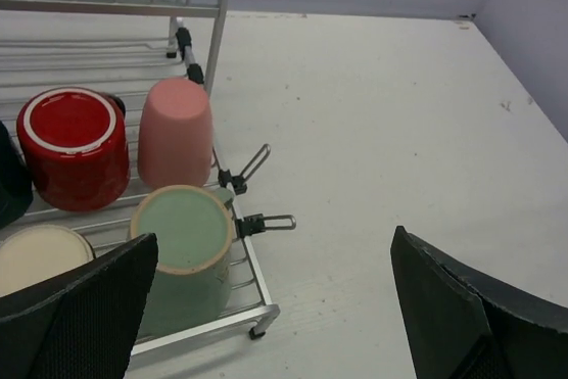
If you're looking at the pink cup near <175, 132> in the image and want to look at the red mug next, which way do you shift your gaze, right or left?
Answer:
Left.
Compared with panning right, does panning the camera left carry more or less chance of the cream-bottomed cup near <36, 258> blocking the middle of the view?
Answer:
More.
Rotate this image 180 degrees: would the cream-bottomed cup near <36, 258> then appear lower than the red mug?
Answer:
No.
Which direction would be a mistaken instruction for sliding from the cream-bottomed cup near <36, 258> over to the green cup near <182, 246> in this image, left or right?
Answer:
Left.
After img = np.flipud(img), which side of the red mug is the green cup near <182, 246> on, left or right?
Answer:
Right.
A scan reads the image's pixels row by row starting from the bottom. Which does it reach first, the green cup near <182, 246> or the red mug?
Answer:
The green cup.
